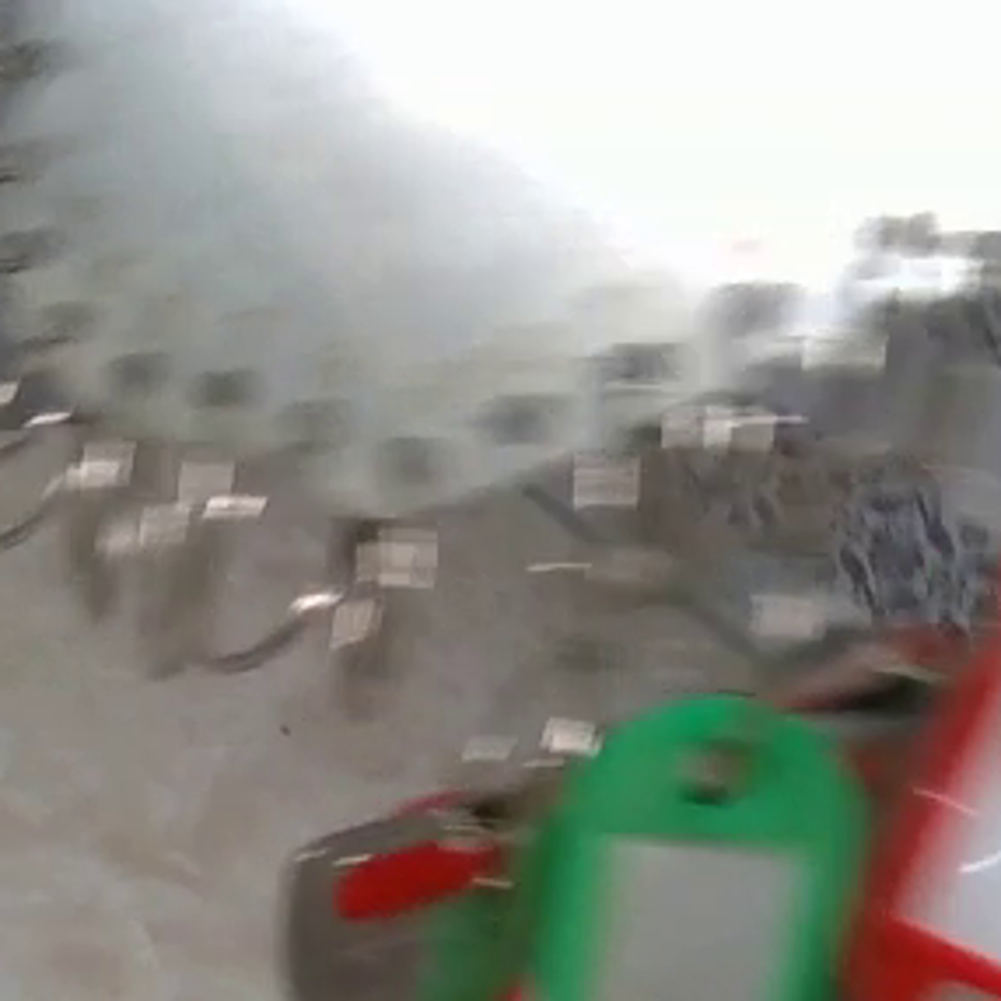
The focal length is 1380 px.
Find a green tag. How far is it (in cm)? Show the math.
Location: (701, 869)
Opposite edges: (539, 914), (833, 976)
Size in pixels = √((833 - 539)² + (976 - 914)²) = 300 px
Real size ≈ 2.4 cm
Distance from the camera = focal length × real size / size in pixels = 1380 × 2.4 / 300 = 11.0 cm
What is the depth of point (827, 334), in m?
0.102
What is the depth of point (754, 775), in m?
0.105
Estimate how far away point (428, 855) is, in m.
0.113
